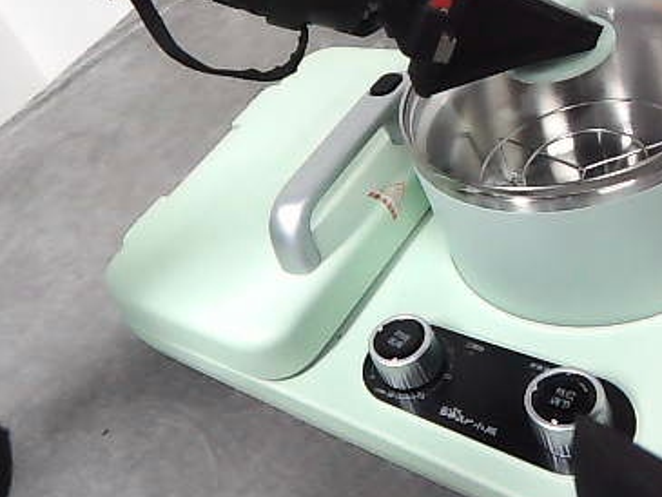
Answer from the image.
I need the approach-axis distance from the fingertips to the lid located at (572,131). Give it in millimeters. Estimated 292 mm.
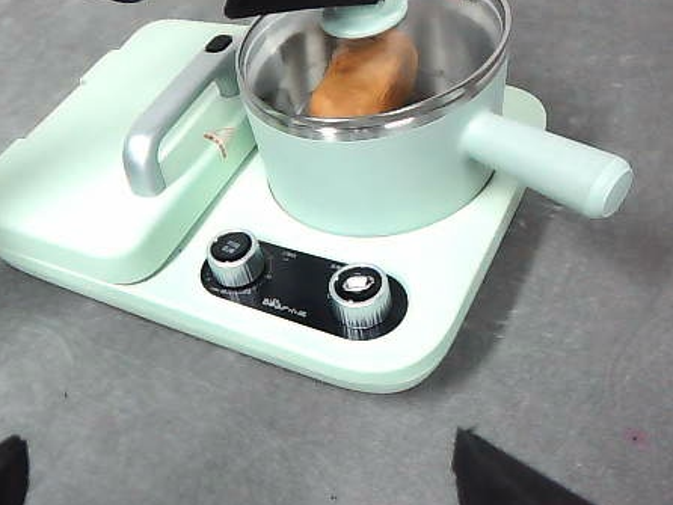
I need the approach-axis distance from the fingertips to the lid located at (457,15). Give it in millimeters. Estimated 338 mm.
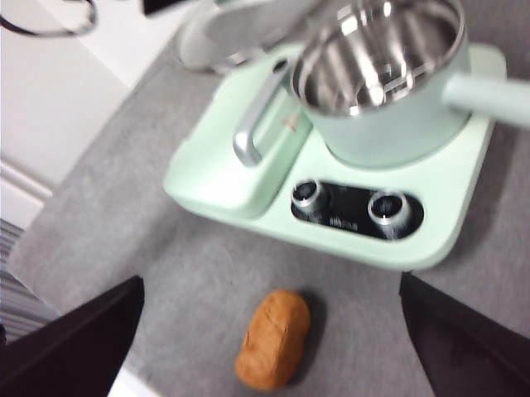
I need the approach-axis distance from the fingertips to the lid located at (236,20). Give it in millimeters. Estimated 331 mm.
